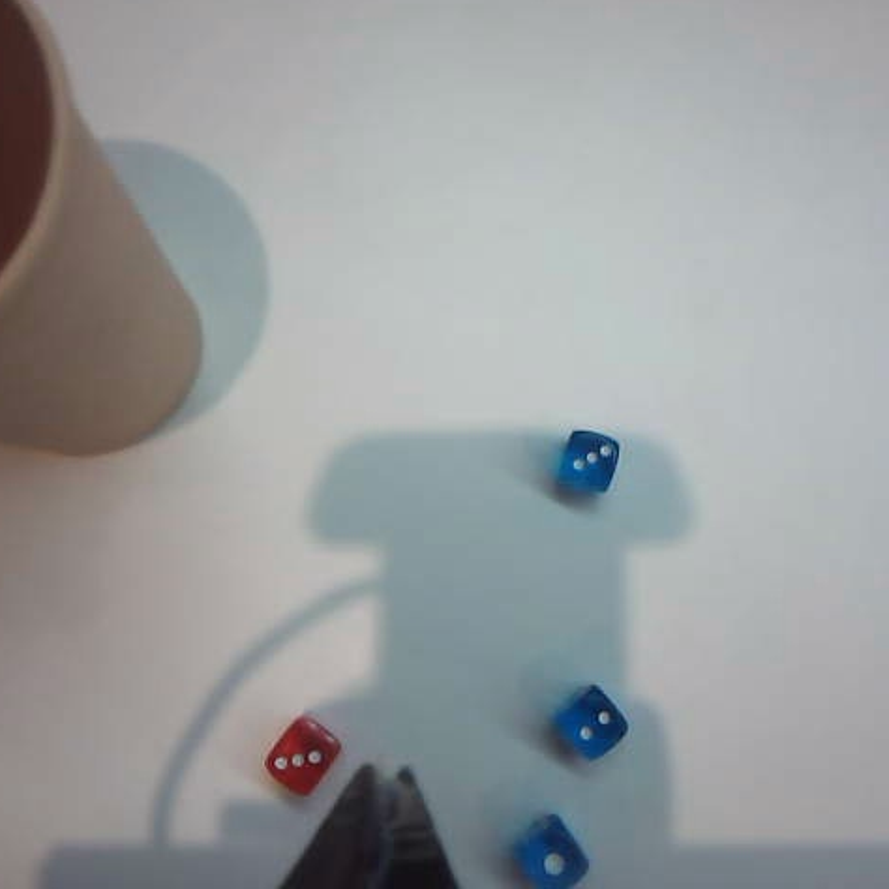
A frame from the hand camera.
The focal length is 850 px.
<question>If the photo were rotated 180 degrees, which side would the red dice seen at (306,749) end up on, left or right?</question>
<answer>right</answer>
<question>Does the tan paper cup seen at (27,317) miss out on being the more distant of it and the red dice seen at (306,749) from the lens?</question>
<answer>yes</answer>
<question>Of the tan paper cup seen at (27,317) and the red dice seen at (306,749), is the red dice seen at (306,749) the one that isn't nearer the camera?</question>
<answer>yes</answer>
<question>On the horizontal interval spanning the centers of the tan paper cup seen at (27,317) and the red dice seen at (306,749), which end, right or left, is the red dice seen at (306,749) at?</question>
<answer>right</answer>
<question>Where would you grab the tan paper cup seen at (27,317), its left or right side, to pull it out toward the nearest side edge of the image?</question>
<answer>left</answer>
